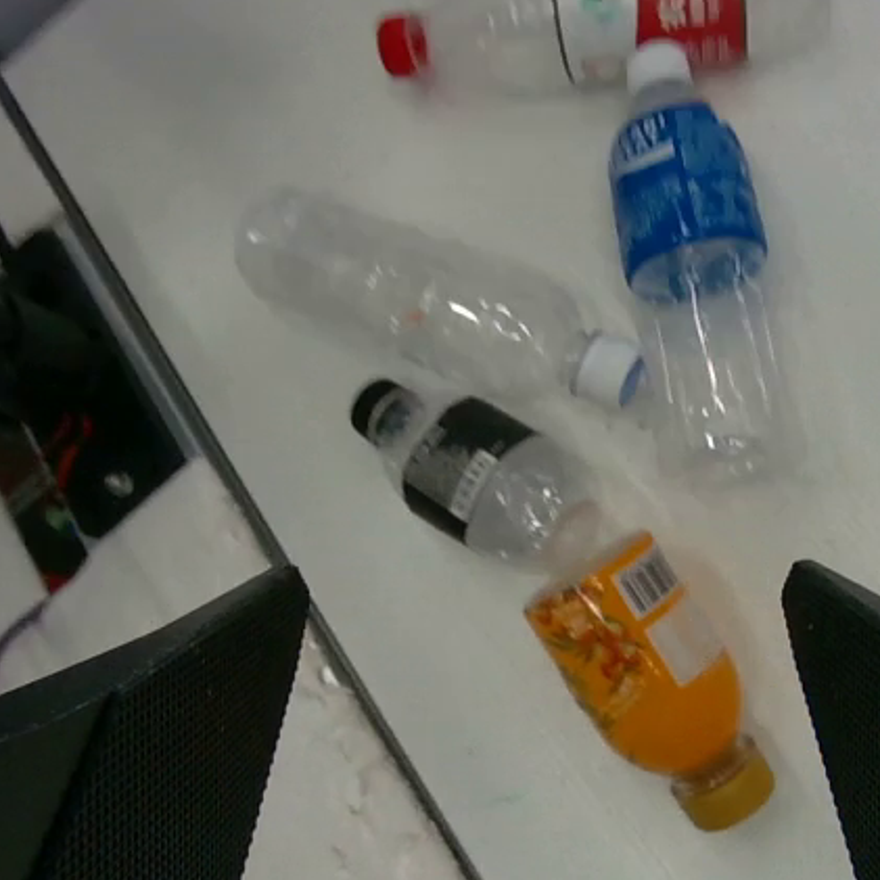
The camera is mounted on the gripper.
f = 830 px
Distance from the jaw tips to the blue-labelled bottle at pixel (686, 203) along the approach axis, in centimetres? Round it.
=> Close to 23 centimetres.
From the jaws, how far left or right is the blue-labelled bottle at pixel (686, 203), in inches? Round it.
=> Roughly 2 inches right.
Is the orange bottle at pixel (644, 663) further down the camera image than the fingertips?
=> Yes.
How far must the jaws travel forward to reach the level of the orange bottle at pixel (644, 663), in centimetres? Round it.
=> The orange bottle at pixel (644, 663): 6 centimetres.
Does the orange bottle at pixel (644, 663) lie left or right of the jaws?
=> I'm going with right.
